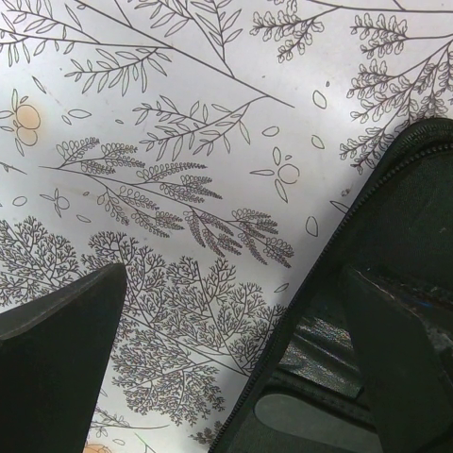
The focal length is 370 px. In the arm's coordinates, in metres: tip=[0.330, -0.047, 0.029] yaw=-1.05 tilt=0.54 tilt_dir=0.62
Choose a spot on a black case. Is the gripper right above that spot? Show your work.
Black case: at (427, 280)
Going straight down, the gripper lands at: (235, 261)
Offset right in the image ≈ 0.078 m
Offset up in the image ≈ -0.002 m
Image right, in the arm's axes = (cos(yaw), sin(yaw)) = (cos(-1.05), sin(-1.05)) = (0.498, -0.867)
Image up, in the arm's axes = (-sin(yaw), cos(yaw)) = (0.867, 0.498)
Move = offset right × image right + offset up × image up = 0.078 × (0.498, -0.867) + (-0.002) × (0.867, 0.498) = (0.037, -0.069) m
Target = tip + move = (0.330, -0.047) + (0.037, -0.069) = (0.367, -0.116) m
Distance to move = √(0.037² + (-0.069)²) = 0.078 m
Lined up (within 0.02 m)? 0.078 ≥ 0.02, so no
